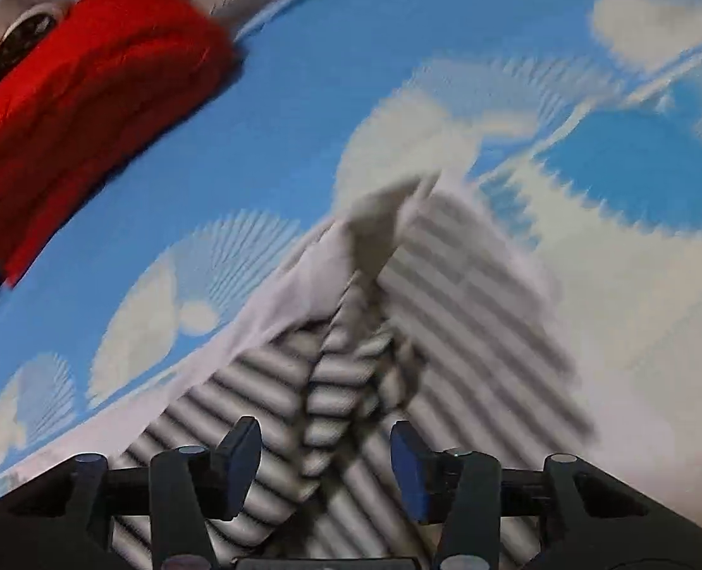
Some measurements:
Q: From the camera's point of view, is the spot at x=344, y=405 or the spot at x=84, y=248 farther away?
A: The spot at x=84, y=248 is the farther one.
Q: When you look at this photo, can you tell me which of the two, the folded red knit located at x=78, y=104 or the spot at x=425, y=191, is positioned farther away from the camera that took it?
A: The folded red knit located at x=78, y=104.
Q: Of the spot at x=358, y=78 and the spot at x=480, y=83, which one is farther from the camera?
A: The spot at x=358, y=78, by depth.
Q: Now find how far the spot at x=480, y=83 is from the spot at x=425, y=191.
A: That's roughly 0.162 m.
